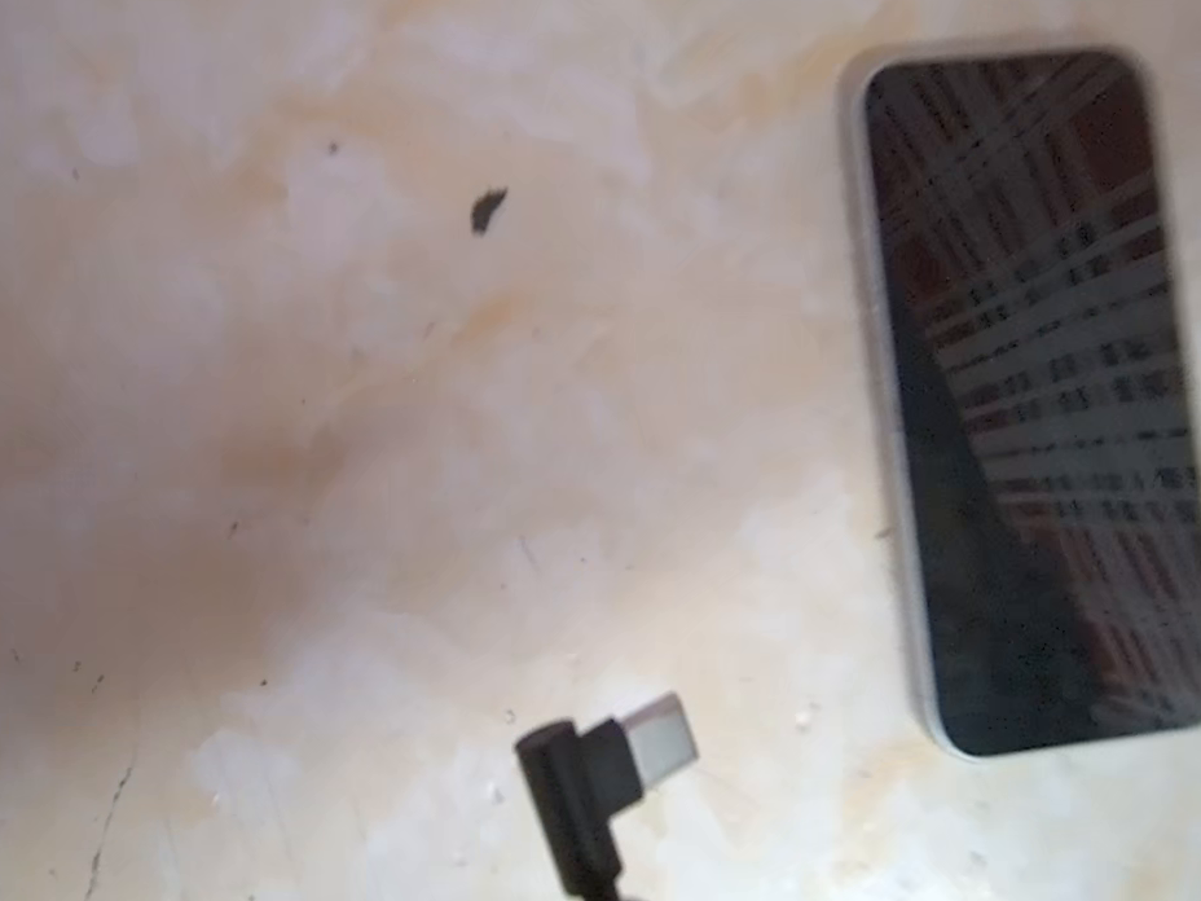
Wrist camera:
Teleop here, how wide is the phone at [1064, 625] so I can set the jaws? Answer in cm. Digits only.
7.2

